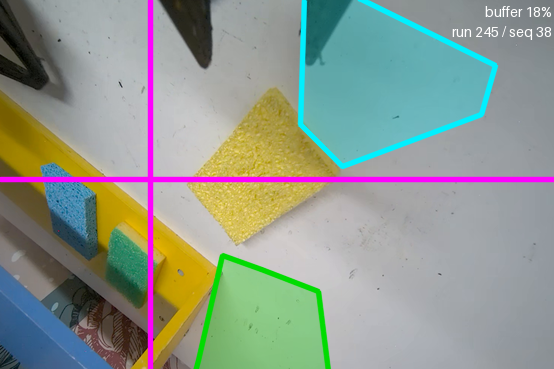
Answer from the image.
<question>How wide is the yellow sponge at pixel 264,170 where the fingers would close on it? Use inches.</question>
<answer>2.9</answer>
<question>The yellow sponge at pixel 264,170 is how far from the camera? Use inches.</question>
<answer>8.0</answer>
